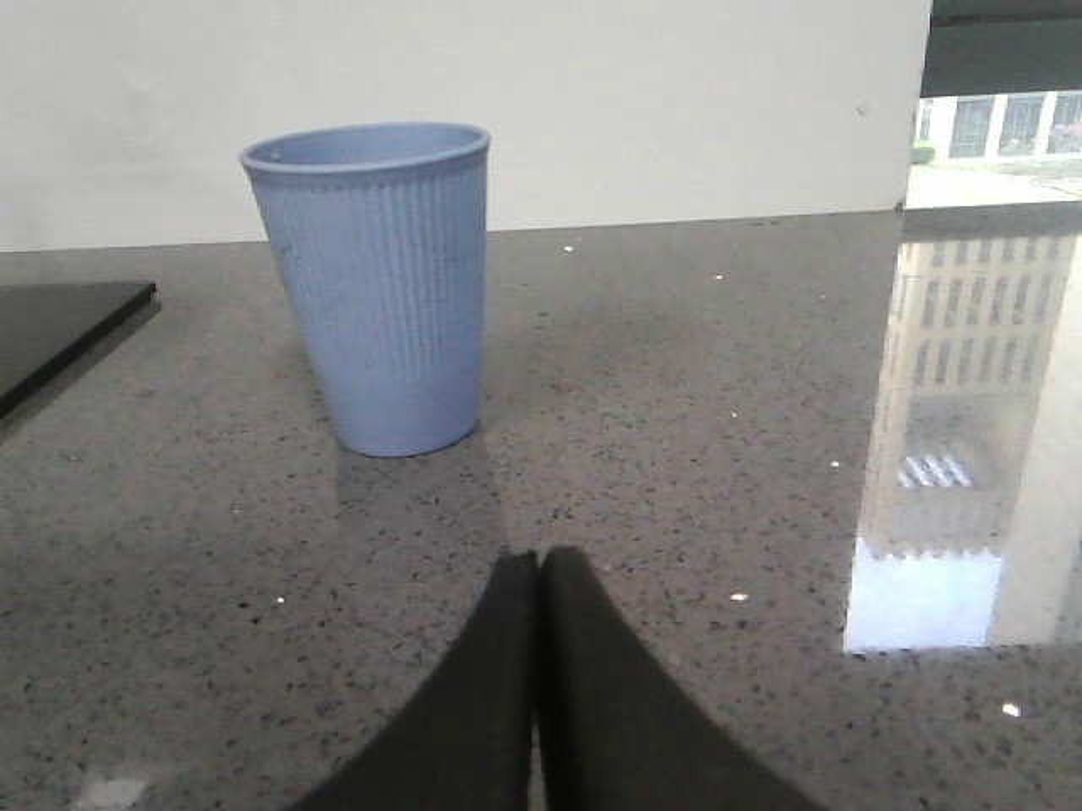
Q1. Could you tell me how long the cup is in the real world? I need it in centimetres. Round it.
A1. 13 centimeters.

Q2. To pick up the cup, how wide is it across? I need it in centimetres. Round it.
A2. 7 centimeters.

Q3. Tell me how far into the scene the cup sits, measured from the camera. I need it in centimetres. Round it.
A3. 26 centimeters.

